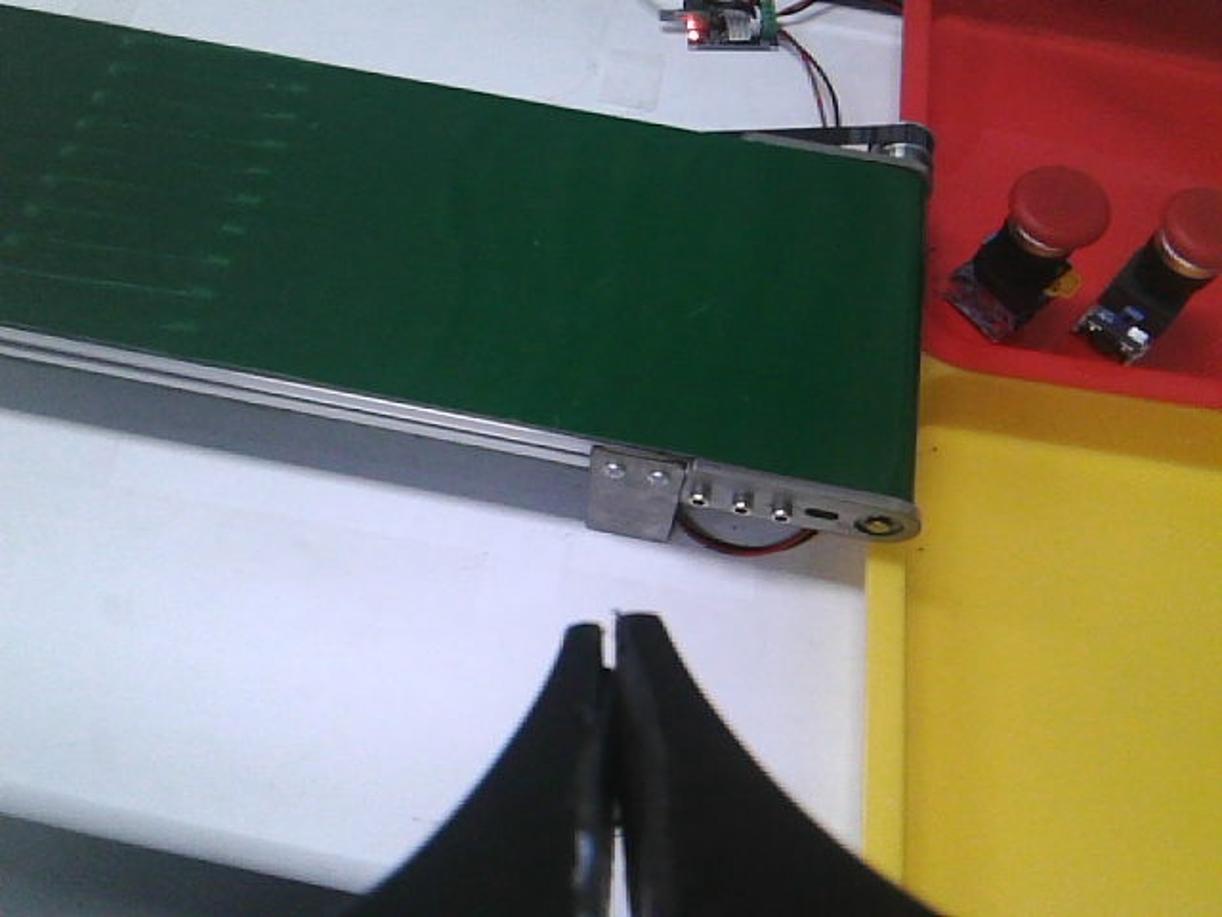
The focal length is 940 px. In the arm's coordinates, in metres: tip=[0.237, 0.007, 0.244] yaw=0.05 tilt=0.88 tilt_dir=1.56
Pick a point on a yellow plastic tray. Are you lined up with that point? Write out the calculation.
Yellow plastic tray: pixel (1045, 774)
Spot straight below the gripper: (582, 873)
Error right in the image ~ 0.168 m
Error up in the image ~ 0.032 m
Image right, in the arm's axes = (cos(yaw), sin(yaw)) = (cos(0.05), sin(0.05)) = (0.999, 0.050)
Image up, in the arm's axes = (-sin(yaw), cos(yaw)) = (-0.050, 0.999)
Move = error right * image right + error up * image up = 0.168 * (0.999, 0.050) + 0.032 * (-0.050, 0.999) = (0.166, 0.040) m
Target = tip + move = (0.237, 0.007) + (0.166, 0.040) = (0.403, 0.047) m
Length of the move = sqrt(0.166**2 + 0.040**2) = 0.171 m
Lined up (within 0.02 m)? 0.171 >= 0.02, so no
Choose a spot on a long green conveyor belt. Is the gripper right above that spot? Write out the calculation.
Long green conveyor belt: pixel (461, 266)
Spot straight below the gripper: (582, 873)
Error right in the image ~ -0.047 m
Error up in the image ~ 0.199 m
Image right, in the arm's axes = (cos(yaw), sin(yaw)) = (cos(0.05), sin(0.05)) = (0.999, 0.050)
Image up, in the arm's axes = (-sin(yaw), cos(yaw)) = (-0.050, 0.999)
Move = error right * image right + error up * image up = -0.047 * (0.999, 0.050) + 0.199 * (-0.050, 0.999) = (-0.057, 0.196) m
Target = tip + move = (0.237, 0.007) + (-0.057, 0.196) = (0.180, 0.203) m
Length of the move = sqrt((-0.057)**2 + 0.196**2) = 0.204 m
Lined up (within 0.02 m)? 0.204 >= 0.02, so no
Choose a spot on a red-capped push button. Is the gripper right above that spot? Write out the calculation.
Red-capped push button: pixel (1058, 205)
Spot straight below the gripper: (582, 873)
Error right in the image ~ 0.181 m
Error up in the image ~ 0.225 m
Image right, in the arm's axes = (cos(yaw), sin(yaw)) = (cos(0.05), sin(0.05)) = (0.999, 0.050)
Image up, in the arm's axes = (-sin(yaw), cos(yaw)) = (-0.050, 0.999)
Move = error right * image right + error up * image up = 0.181 * (0.999, 0.050) + 0.225 * (-0.050, 0.999) = (0.170, 0.234) m
Target = tip + move = (0.237, 0.007) + (0.170, 0.234) = (0.407, 0.241) m
Length of the move = sqrt(0.170**2 + 0.234**2) = 0.289 m
Lined up (within 0.02 m)? 0.289 >= 0.02, so no
